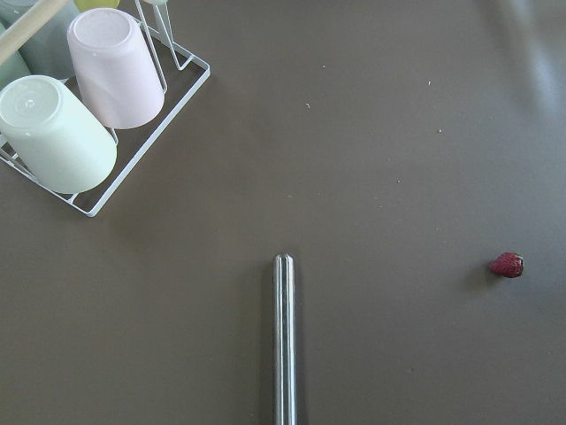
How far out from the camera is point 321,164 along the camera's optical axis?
505mm

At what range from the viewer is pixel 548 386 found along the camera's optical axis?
47.1 centimetres

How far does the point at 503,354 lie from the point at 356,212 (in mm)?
235

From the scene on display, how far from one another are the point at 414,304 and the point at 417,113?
24.8 cm

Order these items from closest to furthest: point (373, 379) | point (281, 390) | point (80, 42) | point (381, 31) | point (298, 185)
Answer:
point (80, 42), point (281, 390), point (373, 379), point (298, 185), point (381, 31)

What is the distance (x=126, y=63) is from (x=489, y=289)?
45.9cm

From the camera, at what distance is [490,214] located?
52.0 centimetres

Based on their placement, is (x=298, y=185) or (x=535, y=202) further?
(x=535, y=202)

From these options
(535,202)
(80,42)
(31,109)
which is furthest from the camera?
(535,202)

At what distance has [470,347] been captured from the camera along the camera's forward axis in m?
0.47

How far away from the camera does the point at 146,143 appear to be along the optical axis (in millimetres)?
475

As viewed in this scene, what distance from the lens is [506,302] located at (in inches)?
19.34

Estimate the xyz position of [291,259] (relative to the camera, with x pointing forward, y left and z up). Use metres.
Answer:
(0.452, -0.009, -0.049)

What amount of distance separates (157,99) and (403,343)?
14.38 inches

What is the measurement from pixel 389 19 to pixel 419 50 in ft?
0.21

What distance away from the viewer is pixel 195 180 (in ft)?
1.56

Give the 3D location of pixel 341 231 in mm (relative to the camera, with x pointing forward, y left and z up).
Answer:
(486, -69, -20)

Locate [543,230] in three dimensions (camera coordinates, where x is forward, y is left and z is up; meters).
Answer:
(0.525, -0.333, -0.020)

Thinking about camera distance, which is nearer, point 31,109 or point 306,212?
point 31,109

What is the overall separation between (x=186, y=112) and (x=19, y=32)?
0.683 ft

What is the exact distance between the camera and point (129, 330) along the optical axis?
1.390 ft

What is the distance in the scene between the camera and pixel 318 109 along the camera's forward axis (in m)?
0.53

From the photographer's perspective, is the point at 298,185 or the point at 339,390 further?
the point at 298,185
